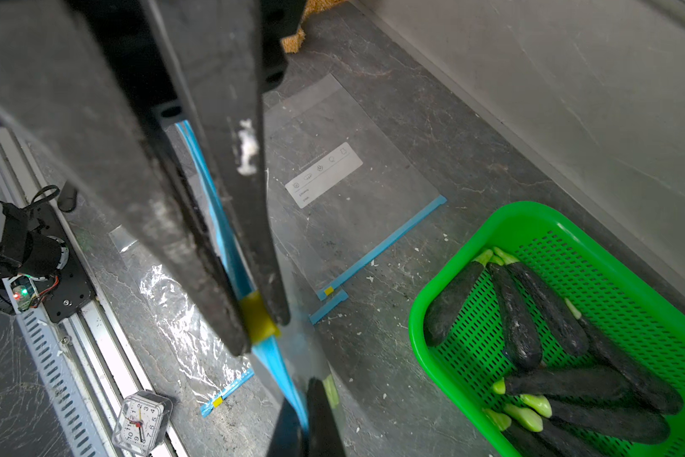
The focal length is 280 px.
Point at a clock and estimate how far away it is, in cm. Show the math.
Position in the image: (140, 431)
Edge pixels: (119, 415), (166, 430)
Apparent span = √((166 - 119)² + (430 - 415)²) = 49 px
Actual span ≈ 6.8 cm
Depth = focal length · actual span / apparent span = 280 · 6.8 / 49 = 38.9 cm
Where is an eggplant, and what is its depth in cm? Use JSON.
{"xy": [442, 311], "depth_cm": 39.8}
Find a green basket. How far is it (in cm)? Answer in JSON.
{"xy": [529, 229], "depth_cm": 39.1}
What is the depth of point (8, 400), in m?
0.414
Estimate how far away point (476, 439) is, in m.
0.386
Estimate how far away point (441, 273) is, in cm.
35.4
